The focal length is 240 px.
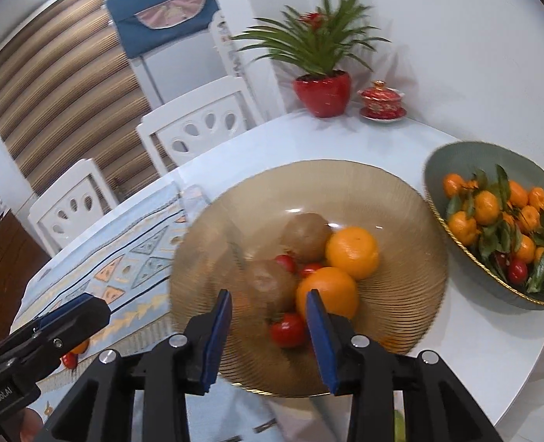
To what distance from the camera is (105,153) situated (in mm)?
1445

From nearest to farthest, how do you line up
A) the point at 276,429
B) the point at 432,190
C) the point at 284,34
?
the point at 276,429 < the point at 432,190 < the point at 284,34

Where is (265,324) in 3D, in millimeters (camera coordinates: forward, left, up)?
(227, 7, -104)

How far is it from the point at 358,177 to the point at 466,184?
0.152 m

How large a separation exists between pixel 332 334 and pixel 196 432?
7.39 inches

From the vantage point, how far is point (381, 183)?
255 mm

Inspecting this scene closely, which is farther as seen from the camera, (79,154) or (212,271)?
(79,154)

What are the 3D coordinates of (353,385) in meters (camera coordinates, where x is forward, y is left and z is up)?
(0.061, -0.027, -0.052)

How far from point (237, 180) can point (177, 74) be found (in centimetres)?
84.7

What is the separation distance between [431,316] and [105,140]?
196.3 centimetres

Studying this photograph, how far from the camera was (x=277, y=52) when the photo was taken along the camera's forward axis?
0.513m

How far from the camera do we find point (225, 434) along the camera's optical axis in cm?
14.3

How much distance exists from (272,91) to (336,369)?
0.764 meters

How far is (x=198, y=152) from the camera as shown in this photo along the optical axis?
2.297 feet

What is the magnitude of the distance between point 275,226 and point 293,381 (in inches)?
7.68

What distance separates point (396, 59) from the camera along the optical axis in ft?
1.379

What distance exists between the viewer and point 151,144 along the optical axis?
2.077 feet

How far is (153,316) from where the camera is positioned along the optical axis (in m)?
0.262

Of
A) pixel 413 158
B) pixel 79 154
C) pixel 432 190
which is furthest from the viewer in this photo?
pixel 79 154

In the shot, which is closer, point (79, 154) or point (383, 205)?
point (383, 205)

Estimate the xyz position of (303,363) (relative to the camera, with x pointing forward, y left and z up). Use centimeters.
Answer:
(18.2, -2.9, -12.4)

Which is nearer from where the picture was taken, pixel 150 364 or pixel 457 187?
pixel 150 364

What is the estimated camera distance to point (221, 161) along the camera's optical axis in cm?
55.2
